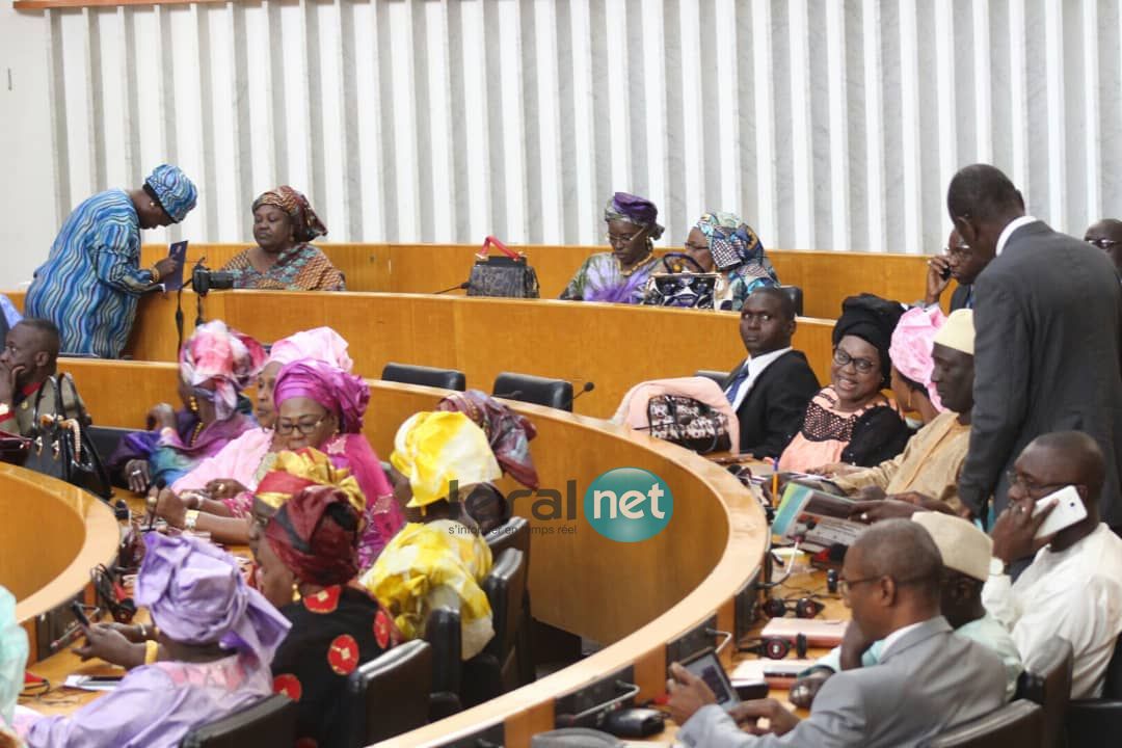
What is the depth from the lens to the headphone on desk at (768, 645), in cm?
638.7
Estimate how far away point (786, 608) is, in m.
6.941
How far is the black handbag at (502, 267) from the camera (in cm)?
1582.8
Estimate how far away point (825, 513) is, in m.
7.348
